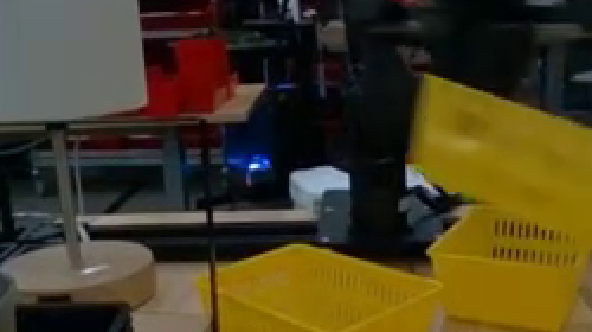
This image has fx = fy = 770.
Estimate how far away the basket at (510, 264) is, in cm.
61.5
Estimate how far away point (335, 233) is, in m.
0.790
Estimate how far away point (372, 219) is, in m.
0.771
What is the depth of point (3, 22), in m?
0.603
